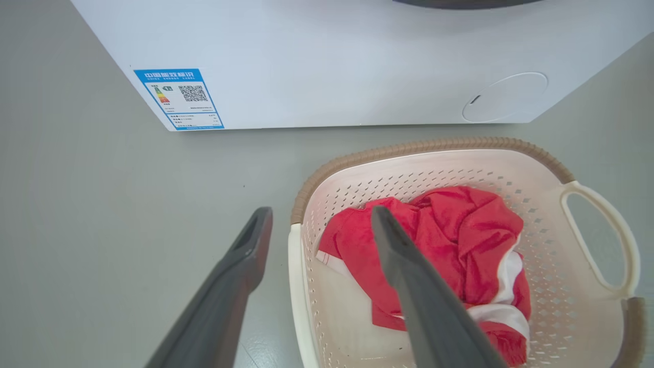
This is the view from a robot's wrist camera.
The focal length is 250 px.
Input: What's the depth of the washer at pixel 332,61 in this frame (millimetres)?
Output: 269 mm.
